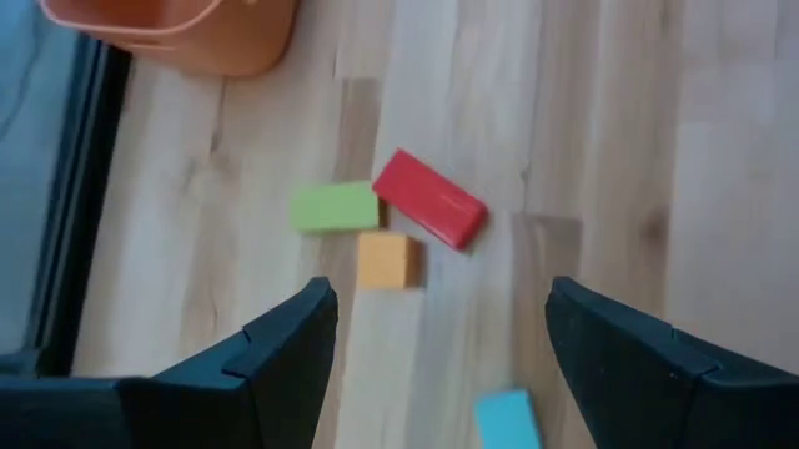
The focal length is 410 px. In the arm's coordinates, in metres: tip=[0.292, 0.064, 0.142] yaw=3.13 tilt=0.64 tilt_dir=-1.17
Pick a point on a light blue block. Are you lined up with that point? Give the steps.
Light blue block: pixel (506, 419)
Going straight down, the gripper lands at: (489, 311)
Offset right in the image ≈ 0.008 m
Offset up in the image ≈ -0.057 m
Image right, in the arm's axes = (cos(yaw), sin(yaw)) = (cos(3.13), sin(3.13)) = (-1.000, 0.012)
Image up, in the arm's axes = (-sin(yaw), cos(yaw)) = (-0.012, -1.000)
Move = offset right × image right + offset up × image up = 0.008 × (-1.000, 0.012) + (-0.057) × (-0.012, -1.000) = (-0.007, 0.057) m
New position = tip + move = (0.292, 0.064) + (-0.007, 0.057) = (0.285, 0.121) m
Distance to move = √((-0.007)² + 0.057²) = 0.057 m
Lined up (within 0.02 m)? 0.057 ≥ 0.02, so no
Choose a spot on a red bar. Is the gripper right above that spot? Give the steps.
Red bar: pixel (431, 200)
Going straight down, the gripper lands at: (489, 311)
Offset right in the image ≈ -0.026 m
Offset up in the image ≈ 0.061 m
Image right, in the arm's axes = (cos(yaw), sin(yaw)) = (cos(3.13), sin(3.13)) = (-1.000, 0.012)
Image up, in the arm's axes = (-sin(yaw), cos(yaw)) = (-0.012, -1.000)
Move = offset right × image right + offset up × image up = -0.026 × (-1.000, 0.012) + 0.061 × (-0.012, -1.000) = (0.025, -0.061) m
New position = tip + move = (0.292, 0.064) + (0.025, -0.061) = (0.317, 0.003) m
Distance to move = √(0.025² + (-0.061)²) = 0.066 m
Lined up (within 0.02 m)? 0.066 ≥ 0.02, so no
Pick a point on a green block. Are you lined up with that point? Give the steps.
Green block: pixel (333, 207)
Going straight down, the gripper lands at: (489, 311)
Offset right in the image ≈ -0.090 m
Offset up in the image ≈ 0.065 m
Image right, in the arm's axes = (cos(yaw), sin(yaw)) = (cos(3.13), sin(3.13)) = (-1.000, 0.012)
Image up, in the arm's axes = (-sin(yaw), cos(yaw)) = (-0.012, -1.000)
Move = offset right × image right + offset up × image up = -0.090 × (-1.000, 0.012) + 0.065 × (-0.012, -1.000) = (0.089, -0.066) m
New position = tip + move = (0.292, 0.064) + (0.089, -0.066) = (0.381, -0.002) m
Distance to move = √(0.089² + (-0.066)²) = 0.111 m
Lined up (within 0.02 m)? 0.111 ≥ 0.02, so no
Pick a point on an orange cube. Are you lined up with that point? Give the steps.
Orange cube: pixel (385, 262)
Going straight down, the gripper lands at: (489, 311)
Offset right in the image ≈ -0.056 m
Offset up in the image ≈ 0.028 m
Image right, in the arm's axes = (cos(yaw), sin(yaw)) = (cos(3.13), sin(3.13)) = (-1.000, 0.012)
Image up, in the arm's axes = (-sin(yaw), cos(yaw)) = (-0.012, -1.000)
Move = offset right × image right + offset up × image up = -0.056 × (-1.000, 0.012) + 0.028 × (-0.012, -1.000) = (0.056, -0.029) m
New position = tip + move = (0.292, 0.064) + (0.056, -0.029) = (0.348, 0.035) m
Distance to move = √(0.056² + (-0.029)²) = 0.063 m
Lined up (within 0.02 m)? 0.063 ≥ 0.02, so no
